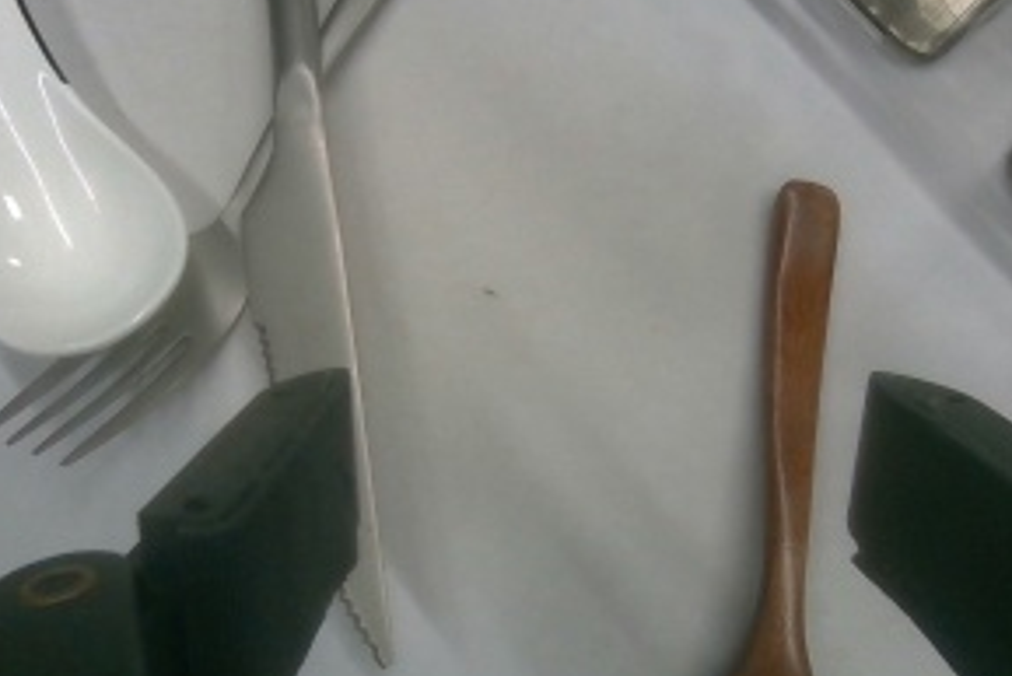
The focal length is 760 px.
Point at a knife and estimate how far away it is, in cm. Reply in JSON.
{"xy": [292, 218], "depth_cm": 16.1}
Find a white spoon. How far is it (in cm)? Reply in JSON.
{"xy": [78, 222], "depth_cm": 15.7}
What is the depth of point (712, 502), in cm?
17.3
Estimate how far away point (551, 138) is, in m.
0.191
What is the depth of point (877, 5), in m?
0.208
